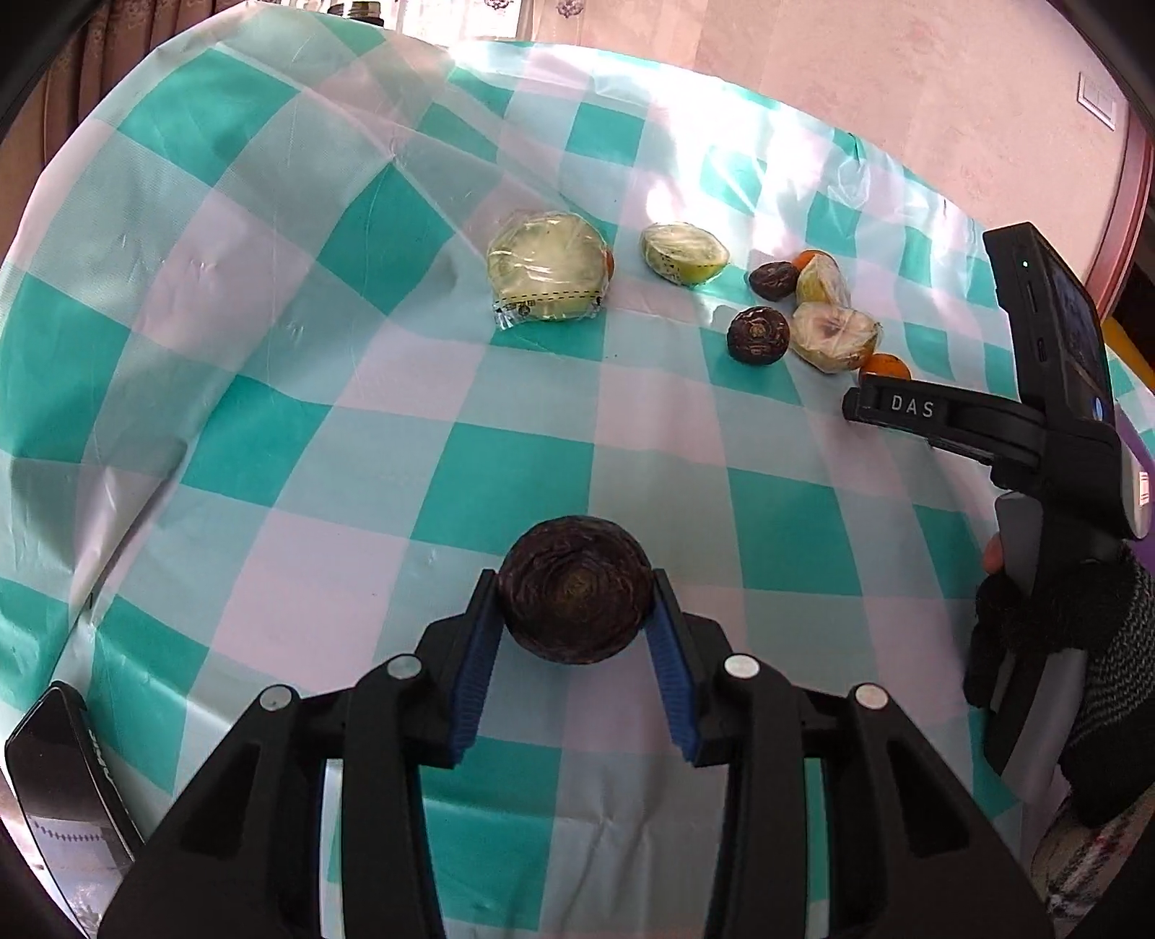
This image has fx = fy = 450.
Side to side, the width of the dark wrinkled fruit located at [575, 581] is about 0.038 m.
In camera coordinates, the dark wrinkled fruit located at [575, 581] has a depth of 0.104 m.
